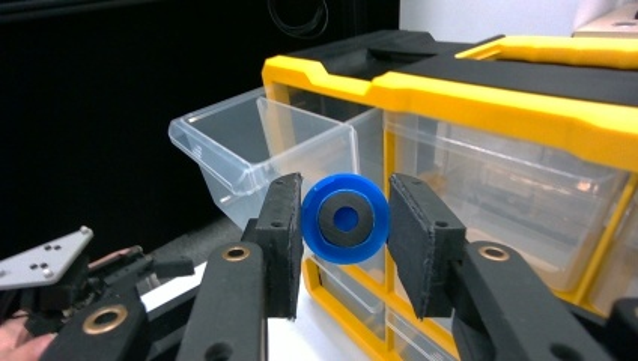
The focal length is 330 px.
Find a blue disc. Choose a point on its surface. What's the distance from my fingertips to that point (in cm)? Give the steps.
Where the fingertips would meet: at (344, 199), depth ~ 11.2 cm
Blue disc: at (337, 184), depth ~ 9.6 cm
Ahead = object depth - fingertip depth = 9.6 - 11.2 = -1.6 cm
Right of the fingertips ~ -0.3 cm
Down from the fingertips ~ -0.5 cm
Total distance = sqrt(ahead**2 + right**2 + down**2) = sqrt((-1.6)**2 + (-0.3)**2 + (-0.5)**2) = 1.7 cm
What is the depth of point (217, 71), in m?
1.246
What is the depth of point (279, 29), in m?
1.330
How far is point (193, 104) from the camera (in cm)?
123.6
